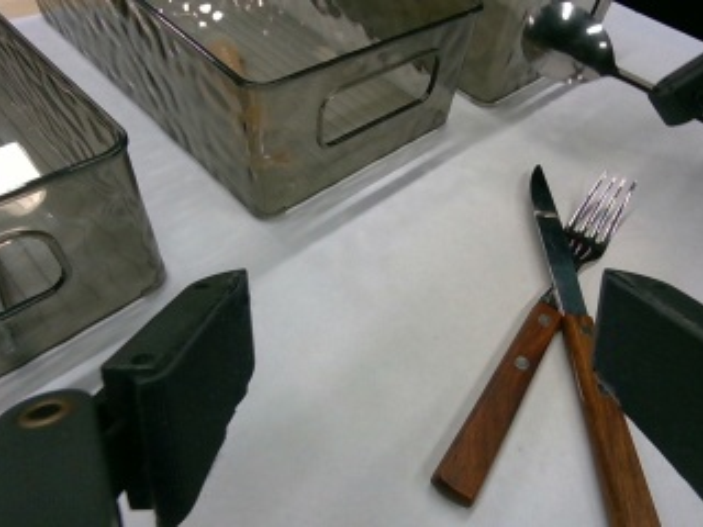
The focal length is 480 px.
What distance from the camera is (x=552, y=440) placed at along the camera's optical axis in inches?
7.25

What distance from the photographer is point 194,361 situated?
7.4 cm

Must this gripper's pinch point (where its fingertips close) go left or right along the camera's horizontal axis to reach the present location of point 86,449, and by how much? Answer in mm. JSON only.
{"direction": "left", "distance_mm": 49}

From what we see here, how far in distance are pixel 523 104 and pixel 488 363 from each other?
216mm

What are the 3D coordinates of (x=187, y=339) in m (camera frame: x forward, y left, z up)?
(0.074, 0.024, -0.011)

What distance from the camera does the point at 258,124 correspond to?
19.9 cm

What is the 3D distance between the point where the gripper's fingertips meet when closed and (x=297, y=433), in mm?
95

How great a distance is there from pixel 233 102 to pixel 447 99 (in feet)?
0.476

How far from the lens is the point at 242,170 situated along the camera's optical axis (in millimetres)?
228

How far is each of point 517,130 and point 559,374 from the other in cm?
18.0

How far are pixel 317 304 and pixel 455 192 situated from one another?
0.361 feet

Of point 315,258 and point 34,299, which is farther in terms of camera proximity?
point 315,258

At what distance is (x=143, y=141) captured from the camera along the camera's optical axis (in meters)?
0.274

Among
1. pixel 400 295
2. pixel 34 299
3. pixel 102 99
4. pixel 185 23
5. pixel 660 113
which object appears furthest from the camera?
pixel 185 23

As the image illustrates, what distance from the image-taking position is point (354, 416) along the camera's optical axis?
186 millimetres

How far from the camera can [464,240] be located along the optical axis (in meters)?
0.248

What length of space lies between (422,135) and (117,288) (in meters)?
0.193

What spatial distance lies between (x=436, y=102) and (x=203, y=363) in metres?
0.244

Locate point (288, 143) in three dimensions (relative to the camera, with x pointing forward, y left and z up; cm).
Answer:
(21.6, 2.7, 5.3)

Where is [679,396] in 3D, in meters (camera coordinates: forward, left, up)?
(0.072, -0.053, -0.021)

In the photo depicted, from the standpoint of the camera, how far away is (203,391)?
0.077 metres

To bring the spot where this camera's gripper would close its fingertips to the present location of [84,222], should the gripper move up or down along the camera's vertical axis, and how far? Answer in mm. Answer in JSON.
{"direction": "up", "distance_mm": 21}

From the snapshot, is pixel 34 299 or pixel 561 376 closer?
pixel 34 299

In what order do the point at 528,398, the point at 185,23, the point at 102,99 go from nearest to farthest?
the point at 528,398 < the point at 102,99 < the point at 185,23

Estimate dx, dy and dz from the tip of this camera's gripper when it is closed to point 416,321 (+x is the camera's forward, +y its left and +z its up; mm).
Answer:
(102, -12, -19)

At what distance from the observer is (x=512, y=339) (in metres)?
0.212

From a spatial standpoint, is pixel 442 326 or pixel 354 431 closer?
pixel 354 431
